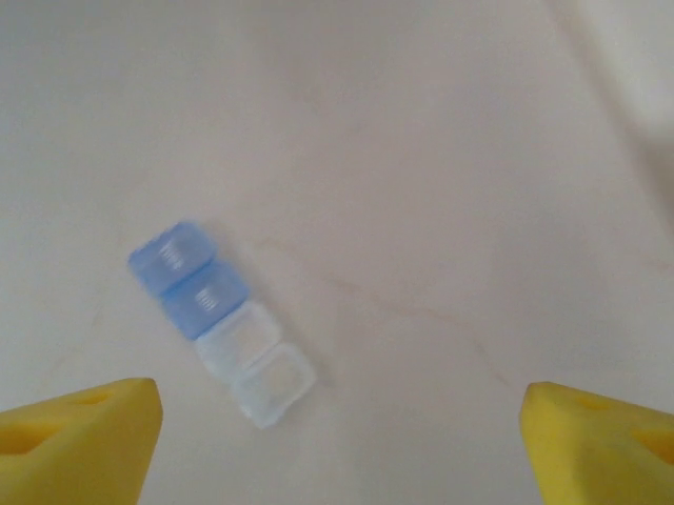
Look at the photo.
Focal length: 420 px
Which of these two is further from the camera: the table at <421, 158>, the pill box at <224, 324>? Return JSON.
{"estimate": "table"}
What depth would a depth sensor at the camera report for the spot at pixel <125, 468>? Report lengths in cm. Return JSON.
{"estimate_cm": 8.2}
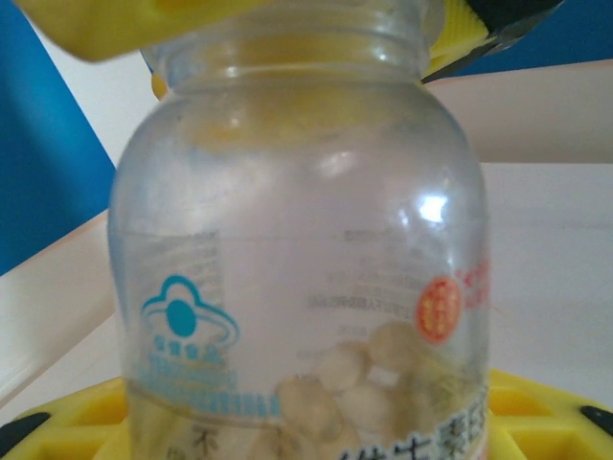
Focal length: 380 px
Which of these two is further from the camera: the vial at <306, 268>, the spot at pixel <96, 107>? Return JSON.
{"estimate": "spot at pixel <96, 107>"}
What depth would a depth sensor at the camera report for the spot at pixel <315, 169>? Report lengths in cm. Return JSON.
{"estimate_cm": 5.2}
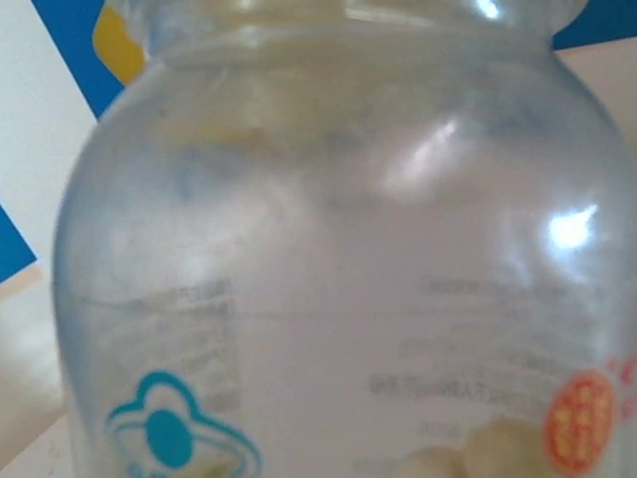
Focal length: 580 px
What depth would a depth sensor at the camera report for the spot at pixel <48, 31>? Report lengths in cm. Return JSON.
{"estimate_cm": 56.9}
